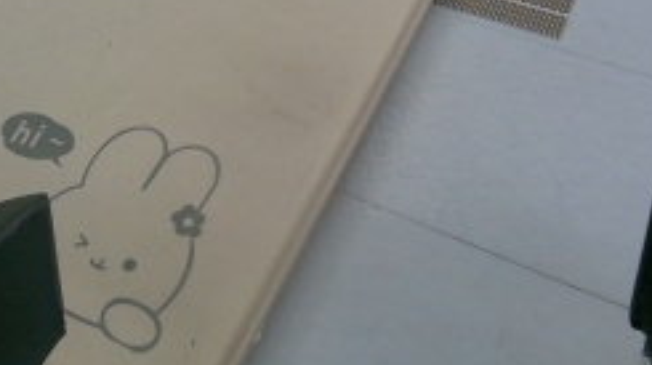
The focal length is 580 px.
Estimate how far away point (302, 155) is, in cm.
20.6
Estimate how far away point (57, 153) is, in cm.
21.5
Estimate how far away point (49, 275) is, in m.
0.085
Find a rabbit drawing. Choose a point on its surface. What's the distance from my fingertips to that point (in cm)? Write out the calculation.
Where the fingertips would meet: at (337, 211), depth ~ 11.2 cm
Rabbit drawing: at (134, 246), depth ~ 19.4 cm
Forward = object depth - fingertip depth = 19.4 - 11.2 = 8.2 cm
Right of the fingertips ~ -6.2 cm
Down from the fingertips ~ 1.6 cm
Total distance = sqrt(forward**2 + right**2 + down**2) = sqrt(8.2**2 + (-6.2)**2 + 1.6**2) = 10.4 cm
